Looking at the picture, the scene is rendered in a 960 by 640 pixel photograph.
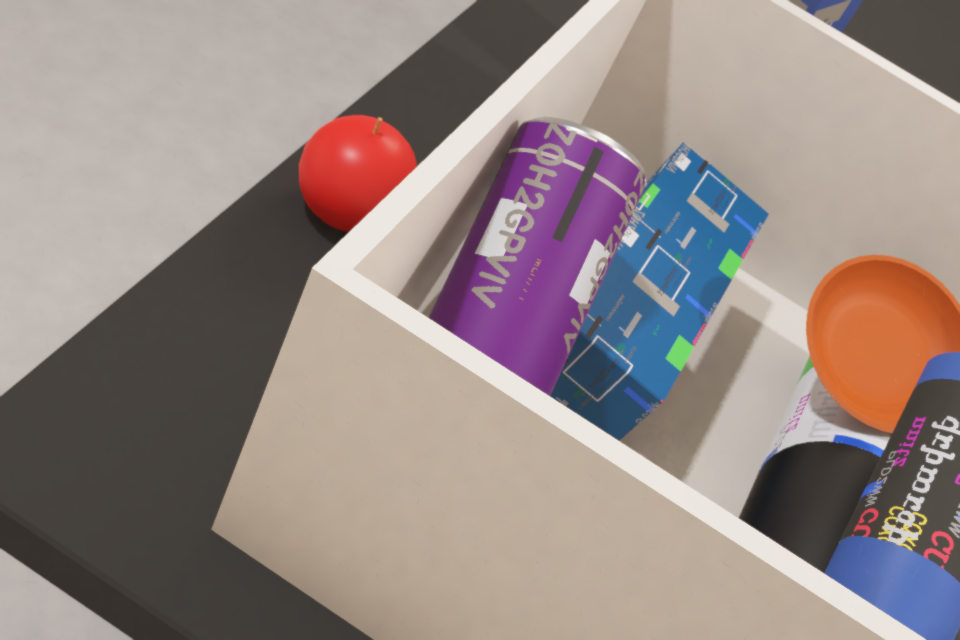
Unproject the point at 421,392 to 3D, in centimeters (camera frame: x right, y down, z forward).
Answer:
(-2.2, 2.7, 49.3)

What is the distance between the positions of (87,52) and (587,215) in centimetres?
160.0

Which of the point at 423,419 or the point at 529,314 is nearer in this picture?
the point at 423,419

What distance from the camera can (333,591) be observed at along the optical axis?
1.908ft

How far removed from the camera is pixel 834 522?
0.611 m

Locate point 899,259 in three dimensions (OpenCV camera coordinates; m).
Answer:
(0.216, -0.031, 0.690)

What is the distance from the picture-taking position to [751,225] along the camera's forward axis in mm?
777

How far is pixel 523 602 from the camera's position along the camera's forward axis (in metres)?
0.531

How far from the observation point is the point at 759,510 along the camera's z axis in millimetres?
635

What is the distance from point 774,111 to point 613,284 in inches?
7.56

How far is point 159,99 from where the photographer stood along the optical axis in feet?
6.586

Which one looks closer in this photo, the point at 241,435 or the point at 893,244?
the point at 241,435

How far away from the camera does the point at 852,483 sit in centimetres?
63.2

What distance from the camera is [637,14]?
799 mm

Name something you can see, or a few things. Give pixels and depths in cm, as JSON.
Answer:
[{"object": "box", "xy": [658, 292], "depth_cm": 69.6}]

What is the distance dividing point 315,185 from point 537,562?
29.1 centimetres

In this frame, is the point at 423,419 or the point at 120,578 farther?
the point at 120,578

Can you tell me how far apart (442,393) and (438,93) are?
0.435 meters
